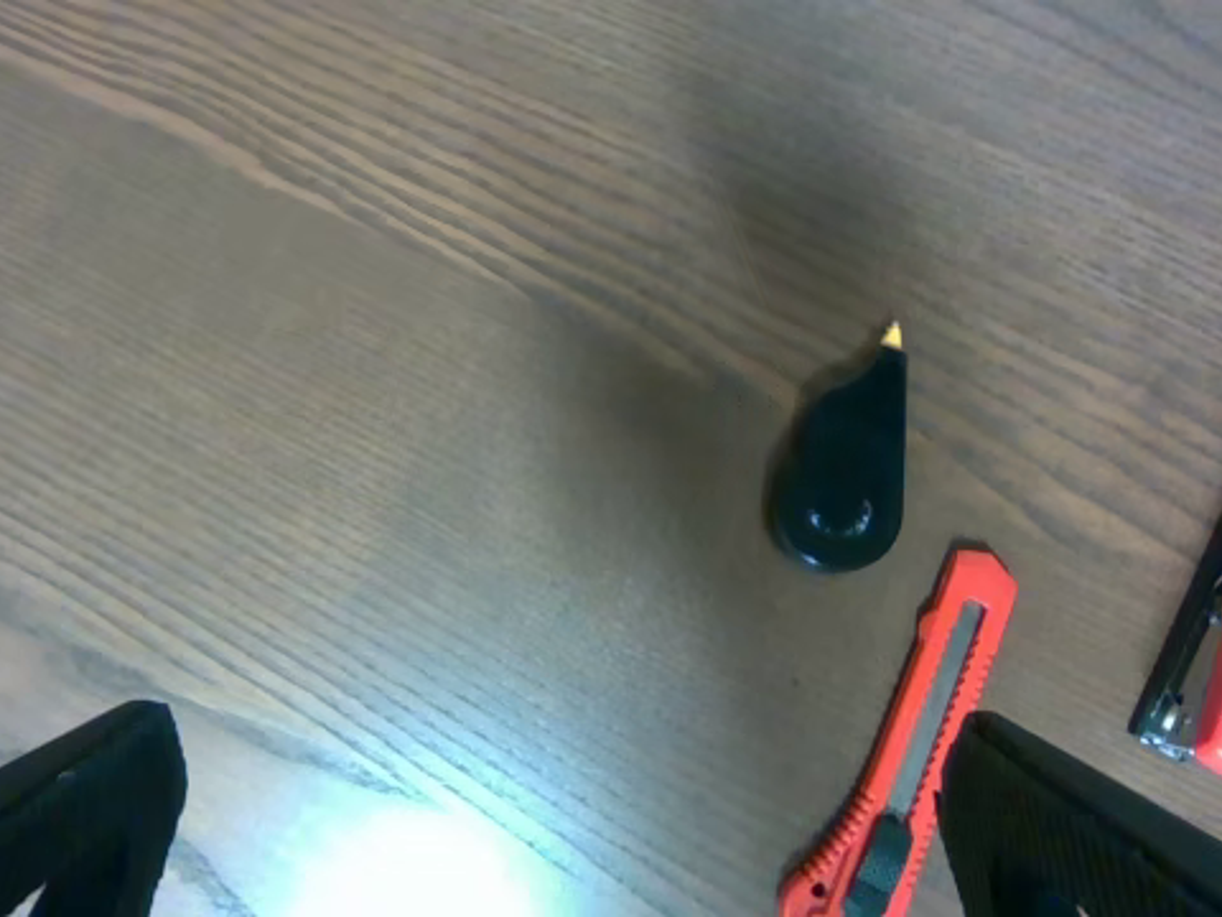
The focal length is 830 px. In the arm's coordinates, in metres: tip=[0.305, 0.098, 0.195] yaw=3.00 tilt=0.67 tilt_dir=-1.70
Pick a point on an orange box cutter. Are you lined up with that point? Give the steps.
Orange box cutter: pixel (864, 867)
Spot straight below the gripper: (558, 677)
Error right in the image: about 0.102 m
Error up in the image: about -0.059 m
Image right, in the arm's axes = (cos(yaw), sin(yaw)) = (cos(3.00), sin(3.00)) = (-0.990, 0.141)
Image up, in the arm's axes = (-sin(yaw), cos(yaw)) = (-0.141, -0.990)
Move = error right * image right + error up * image up = 0.102 * (-0.990, 0.141) + (-0.059) * (-0.141, -0.990) = (-0.093, 0.073) m
Target = tip + move = (0.305, 0.098) + (-0.093, 0.073) = (0.212, 0.171) m
Length of the move = sqrt((-0.093)^2 + 0.073^2) = 0.118 m
Lined up (within 0.02 m)? 0.118 >= 0.02, so no
